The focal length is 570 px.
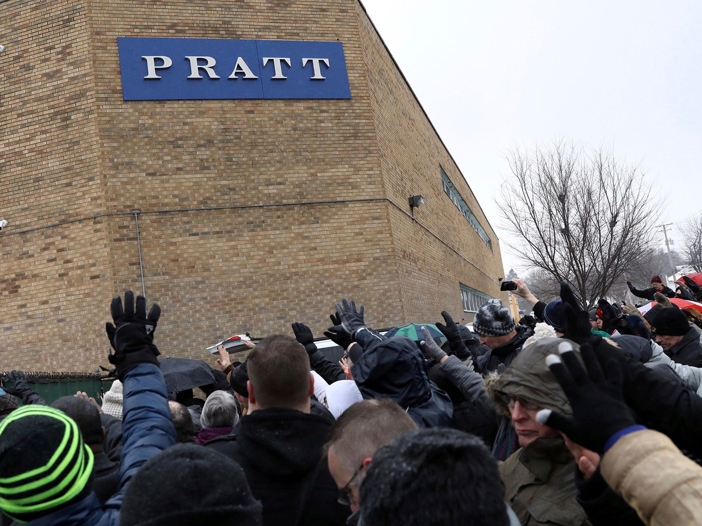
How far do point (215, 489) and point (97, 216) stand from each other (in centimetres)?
1095

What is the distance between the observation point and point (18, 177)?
1169 centimetres

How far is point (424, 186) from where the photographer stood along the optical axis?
734 inches

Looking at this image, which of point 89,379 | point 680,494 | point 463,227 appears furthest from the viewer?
point 463,227

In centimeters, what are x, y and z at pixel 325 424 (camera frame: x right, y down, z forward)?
(-10, 67, 237)

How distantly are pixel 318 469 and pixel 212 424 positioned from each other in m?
1.83

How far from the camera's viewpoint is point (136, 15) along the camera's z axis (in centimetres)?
1205

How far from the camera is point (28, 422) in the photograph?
176 cm

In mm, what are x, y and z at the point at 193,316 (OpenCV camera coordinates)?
(-3188, 1075, 11493)

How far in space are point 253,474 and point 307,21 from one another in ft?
42.5

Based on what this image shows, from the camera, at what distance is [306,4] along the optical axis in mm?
13498

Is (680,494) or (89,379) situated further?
(89,379)

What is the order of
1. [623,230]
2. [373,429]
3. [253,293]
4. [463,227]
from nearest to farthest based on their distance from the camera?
[373,429]
[253,293]
[623,230]
[463,227]

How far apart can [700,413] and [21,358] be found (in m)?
12.2

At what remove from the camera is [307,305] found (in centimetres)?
1229

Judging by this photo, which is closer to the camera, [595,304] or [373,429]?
[373,429]

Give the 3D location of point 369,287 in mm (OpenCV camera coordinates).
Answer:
(407, 534, 12737)

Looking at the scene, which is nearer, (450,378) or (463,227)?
(450,378)

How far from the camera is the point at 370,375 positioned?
3220mm

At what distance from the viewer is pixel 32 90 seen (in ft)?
38.7

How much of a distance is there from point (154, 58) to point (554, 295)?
17.5 meters

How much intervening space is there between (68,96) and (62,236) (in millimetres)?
2905

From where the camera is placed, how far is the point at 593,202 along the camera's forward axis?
1812 centimetres
